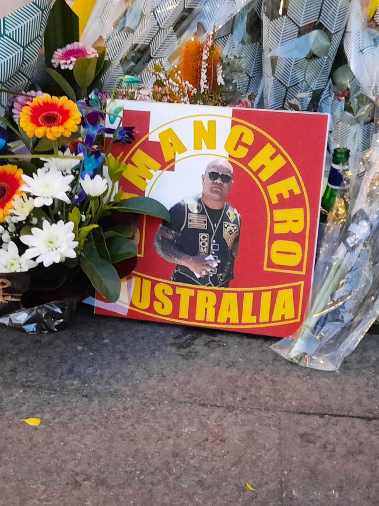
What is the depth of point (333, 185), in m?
1.076
